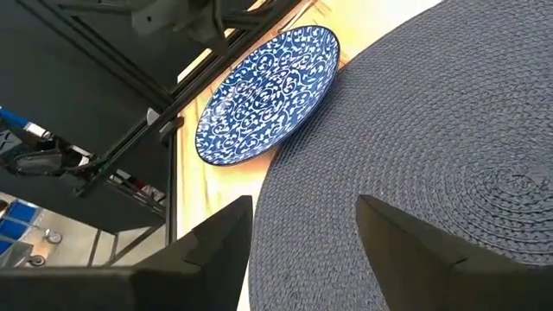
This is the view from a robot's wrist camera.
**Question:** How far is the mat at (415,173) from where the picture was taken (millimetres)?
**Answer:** Looks like 189 mm.

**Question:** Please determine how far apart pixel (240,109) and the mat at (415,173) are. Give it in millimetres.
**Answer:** Best guess: 239 mm.

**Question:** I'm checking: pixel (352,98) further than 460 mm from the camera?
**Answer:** Nope

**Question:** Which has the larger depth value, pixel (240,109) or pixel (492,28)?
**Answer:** That's pixel (240,109).

